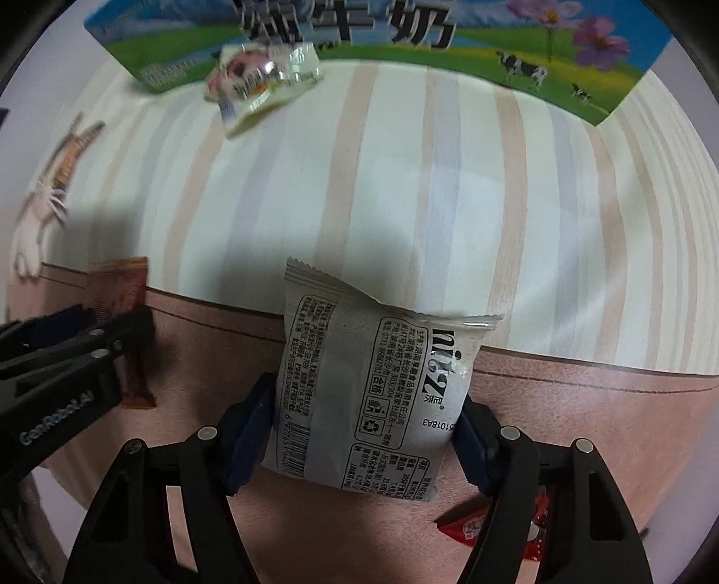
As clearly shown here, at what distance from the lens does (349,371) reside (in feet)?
0.29

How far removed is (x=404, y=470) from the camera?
0.286ft

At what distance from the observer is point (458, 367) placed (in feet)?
0.28

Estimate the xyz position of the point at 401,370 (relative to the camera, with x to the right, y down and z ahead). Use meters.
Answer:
(0.014, 0.022, 0.086)

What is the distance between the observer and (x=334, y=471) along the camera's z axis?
0.09 m

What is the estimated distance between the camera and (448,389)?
0.08 m

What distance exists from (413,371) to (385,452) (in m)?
0.03

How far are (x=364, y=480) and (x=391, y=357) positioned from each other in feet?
0.17

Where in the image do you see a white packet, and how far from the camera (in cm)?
(372, 395), 8.7 cm

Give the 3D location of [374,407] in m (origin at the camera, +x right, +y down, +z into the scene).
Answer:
(0.005, 0.034, 0.087)

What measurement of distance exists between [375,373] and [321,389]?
1.9cm

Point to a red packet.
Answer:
(471, 528)

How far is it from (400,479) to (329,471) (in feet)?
0.09

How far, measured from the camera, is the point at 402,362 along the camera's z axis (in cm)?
8.6

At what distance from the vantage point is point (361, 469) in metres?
0.09

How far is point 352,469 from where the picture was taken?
0.09 meters
